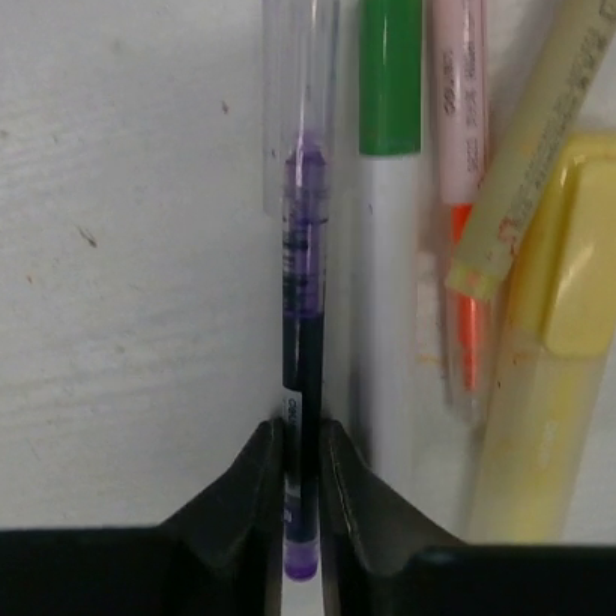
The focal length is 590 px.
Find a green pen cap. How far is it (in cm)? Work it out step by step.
Position in the image: (389, 9)
Edge pixels: (359, 70), (421, 70)
Span in pixels = 421 − 359 = 62 px
Actual span ≈ 1.2 cm
Depth = focal length × actual span ÷ span in pixels = 590 × 1.2 ÷ 62 = 11.4 cm
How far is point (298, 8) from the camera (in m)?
0.113
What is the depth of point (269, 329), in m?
0.142
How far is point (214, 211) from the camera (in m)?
0.131
